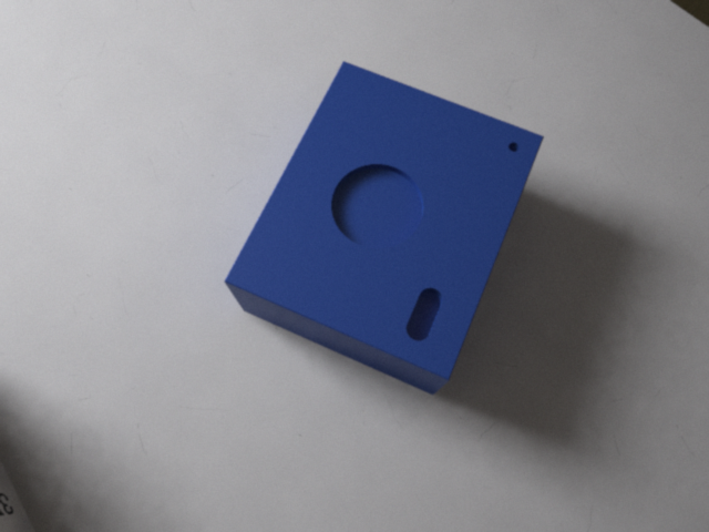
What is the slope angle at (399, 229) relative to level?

0 deg.

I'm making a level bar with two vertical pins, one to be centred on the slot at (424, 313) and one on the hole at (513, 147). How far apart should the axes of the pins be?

0.09 m.

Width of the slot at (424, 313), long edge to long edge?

0.01 m.

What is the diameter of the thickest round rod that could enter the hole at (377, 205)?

0.04 m.

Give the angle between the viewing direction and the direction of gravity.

19 deg.

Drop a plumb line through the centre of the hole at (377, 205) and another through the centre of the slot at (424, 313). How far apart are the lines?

0.05 m.

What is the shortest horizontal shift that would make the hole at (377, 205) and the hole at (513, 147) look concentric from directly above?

0.07 m.

